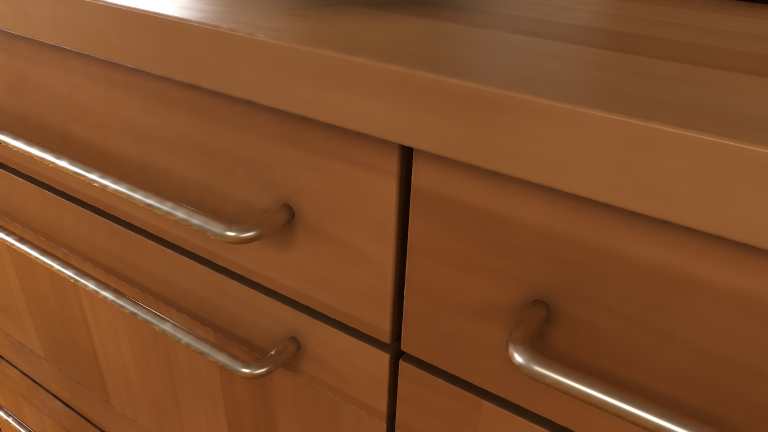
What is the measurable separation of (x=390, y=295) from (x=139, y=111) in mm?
188

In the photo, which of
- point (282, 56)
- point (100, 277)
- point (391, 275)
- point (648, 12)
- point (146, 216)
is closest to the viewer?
point (282, 56)

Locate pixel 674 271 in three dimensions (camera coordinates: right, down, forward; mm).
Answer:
(105, 20, 219)

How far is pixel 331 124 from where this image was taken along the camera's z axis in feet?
0.92

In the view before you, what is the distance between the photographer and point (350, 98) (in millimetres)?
246

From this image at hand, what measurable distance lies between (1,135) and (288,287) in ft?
0.70

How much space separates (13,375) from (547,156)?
74.1cm

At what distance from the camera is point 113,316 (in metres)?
0.50

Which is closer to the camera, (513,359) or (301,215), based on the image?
(513,359)

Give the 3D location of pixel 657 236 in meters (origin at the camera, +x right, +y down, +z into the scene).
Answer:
(0.098, 0.007, 0.217)

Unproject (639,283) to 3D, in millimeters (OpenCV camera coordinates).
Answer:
(97, 26, 229)

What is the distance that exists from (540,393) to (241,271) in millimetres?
190

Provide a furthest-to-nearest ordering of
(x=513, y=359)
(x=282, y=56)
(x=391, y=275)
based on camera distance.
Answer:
(x=391, y=275), (x=282, y=56), (x=513, y=359)

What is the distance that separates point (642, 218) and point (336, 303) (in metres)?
0.17

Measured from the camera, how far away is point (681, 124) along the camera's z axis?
0.606 ft

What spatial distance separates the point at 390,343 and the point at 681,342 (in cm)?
14.6

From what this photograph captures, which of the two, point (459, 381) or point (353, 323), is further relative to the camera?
point (353, 323)

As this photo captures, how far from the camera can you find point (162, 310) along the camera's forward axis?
447 mm

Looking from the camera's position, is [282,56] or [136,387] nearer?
[282,56]

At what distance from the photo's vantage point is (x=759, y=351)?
0.21m

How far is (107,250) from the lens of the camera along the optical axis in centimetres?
45.4

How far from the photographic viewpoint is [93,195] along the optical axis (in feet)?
1.41

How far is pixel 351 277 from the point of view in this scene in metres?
0.32
